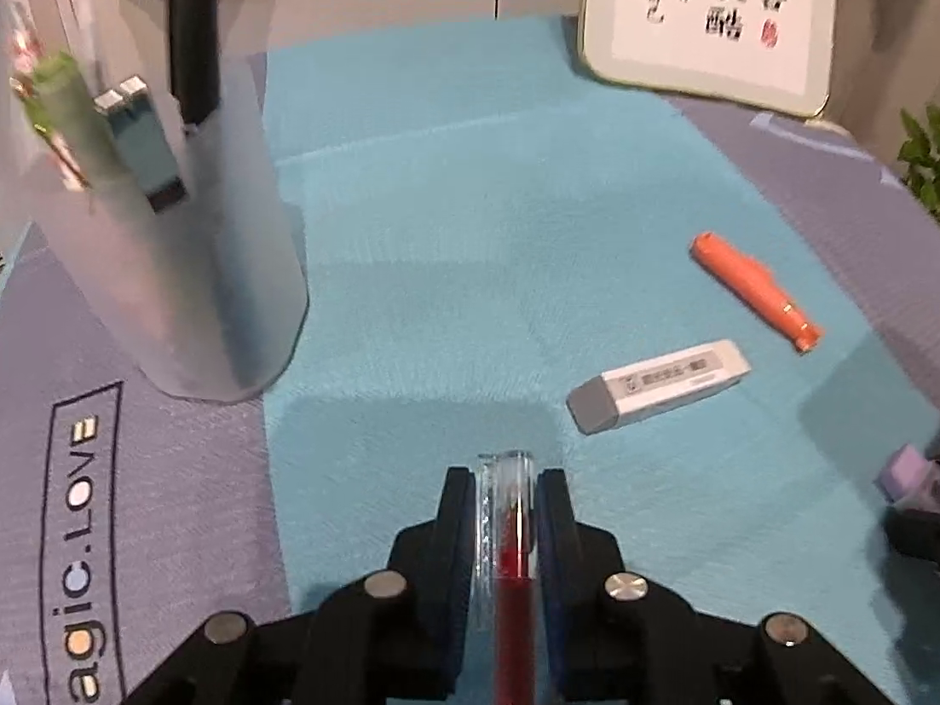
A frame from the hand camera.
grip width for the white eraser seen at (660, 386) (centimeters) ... 1.8
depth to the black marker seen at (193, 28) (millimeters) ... 84
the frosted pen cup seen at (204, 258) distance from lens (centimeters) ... 12.2
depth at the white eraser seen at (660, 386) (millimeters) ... 163
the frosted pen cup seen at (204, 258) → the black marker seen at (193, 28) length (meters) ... 0.062
